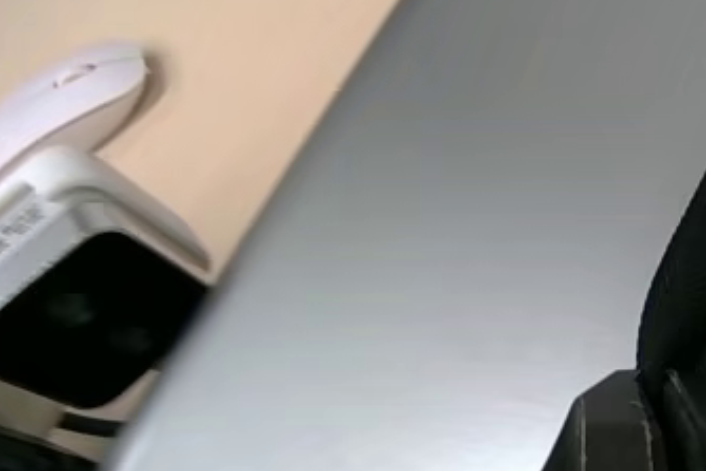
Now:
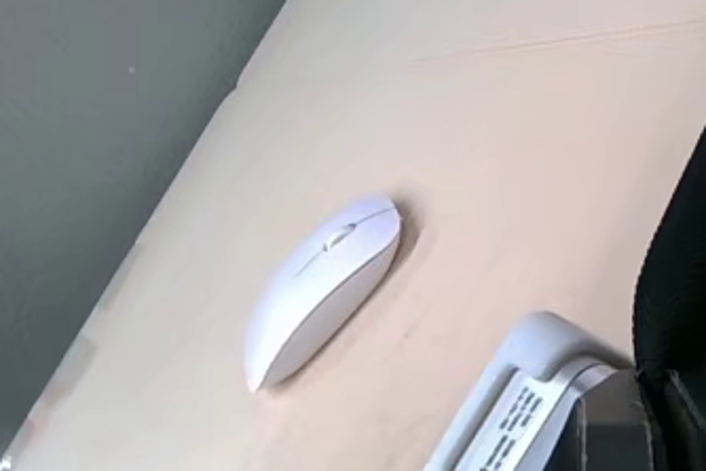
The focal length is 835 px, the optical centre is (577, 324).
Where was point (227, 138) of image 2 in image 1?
out of view
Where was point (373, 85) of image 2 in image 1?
out of view
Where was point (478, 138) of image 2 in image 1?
[243, 3]
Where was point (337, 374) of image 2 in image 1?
hidden
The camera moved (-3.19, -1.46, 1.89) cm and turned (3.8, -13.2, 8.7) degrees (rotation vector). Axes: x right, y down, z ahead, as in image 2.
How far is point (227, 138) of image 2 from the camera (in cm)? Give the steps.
In image 1: out of view, so can't triangulate
Depth ≈ 62.2 cm
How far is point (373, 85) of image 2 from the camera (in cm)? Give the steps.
In image 1: out of view, so can't triangulate
Depth ≈ 48.3 cm
